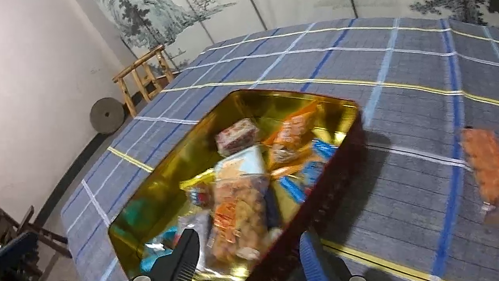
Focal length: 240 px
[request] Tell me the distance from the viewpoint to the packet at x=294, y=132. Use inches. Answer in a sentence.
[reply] The distance between the lens and the packet at x=294, y=132 is 8.7in.
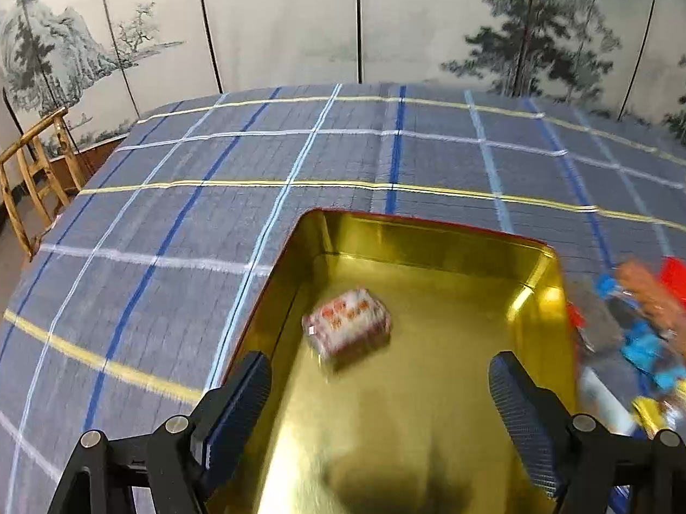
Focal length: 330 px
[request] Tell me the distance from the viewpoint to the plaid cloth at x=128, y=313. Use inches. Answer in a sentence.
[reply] The distance between the lens and the plaid cloth at x=128, y=313 is 8.6in.
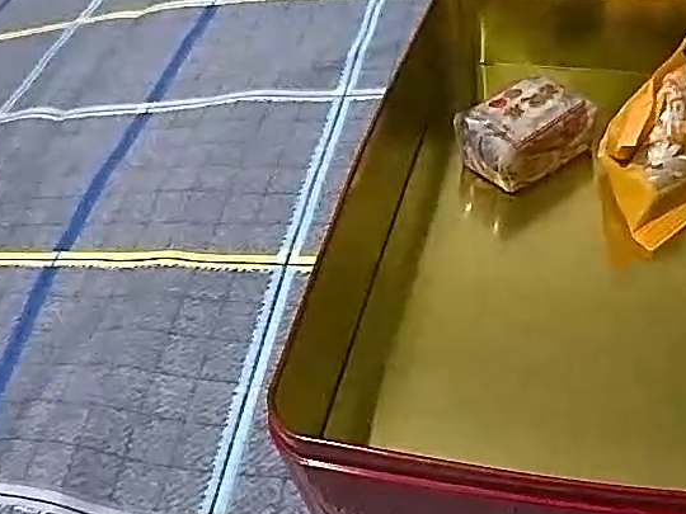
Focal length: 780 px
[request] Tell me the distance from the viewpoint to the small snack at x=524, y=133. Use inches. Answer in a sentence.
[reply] The distance between the lens and the small snack at x=524, y=133 is 11.1in.
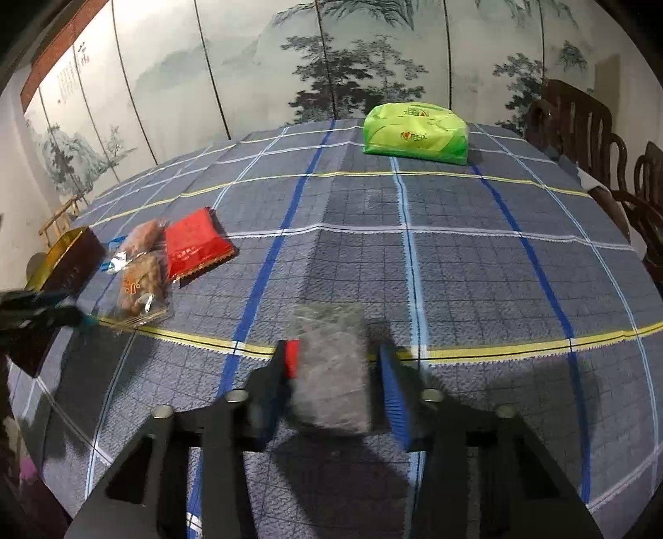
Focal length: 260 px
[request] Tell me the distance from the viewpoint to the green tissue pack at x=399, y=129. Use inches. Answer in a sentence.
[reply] The distance between the lens and the green tissue pack at x=399, y=129 is 10.4in.
